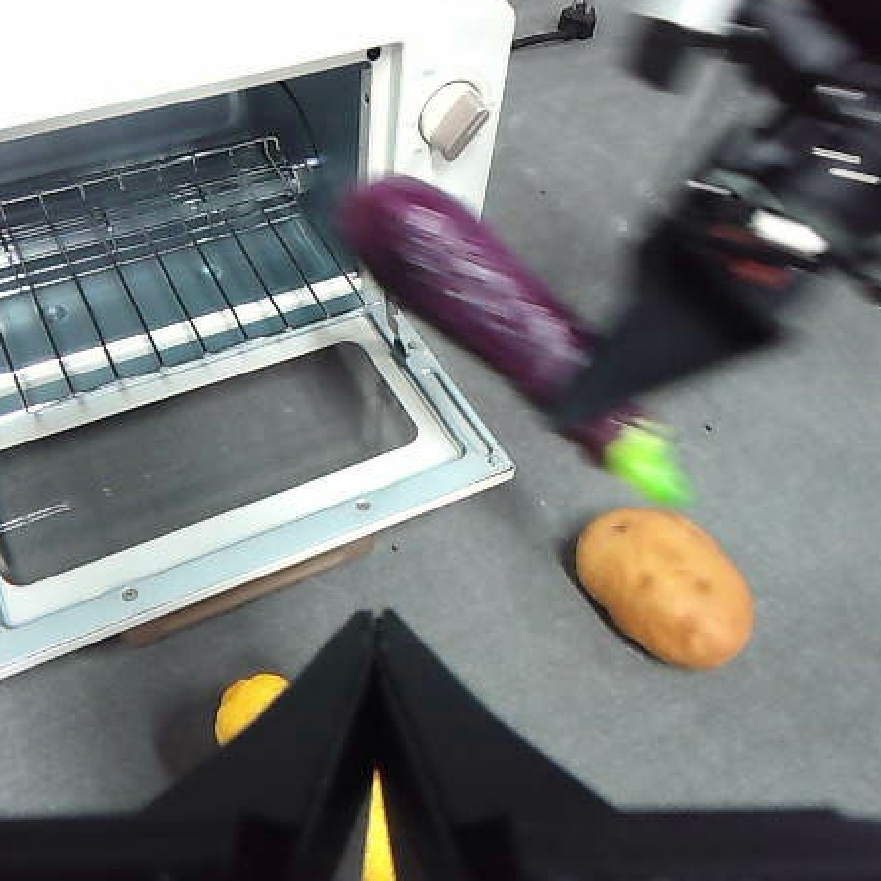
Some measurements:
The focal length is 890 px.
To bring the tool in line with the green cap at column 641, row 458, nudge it right.
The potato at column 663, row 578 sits 33.7 cm from the gripper's fingertips.
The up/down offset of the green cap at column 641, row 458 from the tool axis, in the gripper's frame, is 3.1 cm down.
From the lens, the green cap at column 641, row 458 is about 29.4 cm away.
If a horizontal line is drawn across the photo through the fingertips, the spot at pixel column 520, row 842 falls below it.
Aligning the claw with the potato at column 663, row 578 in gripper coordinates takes 13.8 cm right and 13.3 cm down.
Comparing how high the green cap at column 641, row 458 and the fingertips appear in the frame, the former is higher.
